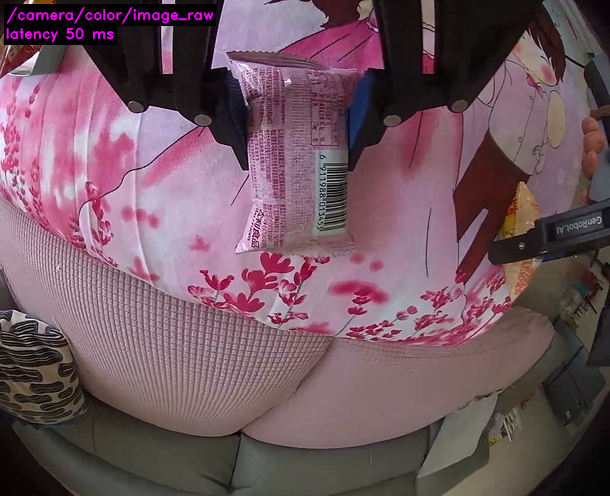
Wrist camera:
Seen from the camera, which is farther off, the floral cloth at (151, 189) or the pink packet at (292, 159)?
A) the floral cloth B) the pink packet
A
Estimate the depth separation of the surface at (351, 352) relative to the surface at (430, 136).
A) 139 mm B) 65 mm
A
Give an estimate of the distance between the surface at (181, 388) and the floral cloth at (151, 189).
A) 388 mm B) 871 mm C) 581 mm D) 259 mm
D
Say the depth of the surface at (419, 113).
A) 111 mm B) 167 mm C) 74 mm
A
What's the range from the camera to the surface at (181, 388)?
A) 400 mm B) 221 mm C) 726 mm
B
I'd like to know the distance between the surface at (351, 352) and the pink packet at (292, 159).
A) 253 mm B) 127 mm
A
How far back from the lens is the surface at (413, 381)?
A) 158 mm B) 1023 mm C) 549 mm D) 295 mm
D
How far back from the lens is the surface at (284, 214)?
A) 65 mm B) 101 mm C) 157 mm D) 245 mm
B
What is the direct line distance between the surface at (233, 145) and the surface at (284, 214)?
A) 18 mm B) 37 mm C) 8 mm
B
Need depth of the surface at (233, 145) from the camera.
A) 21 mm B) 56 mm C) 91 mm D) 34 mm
C
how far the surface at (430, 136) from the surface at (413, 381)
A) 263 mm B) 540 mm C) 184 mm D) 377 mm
D
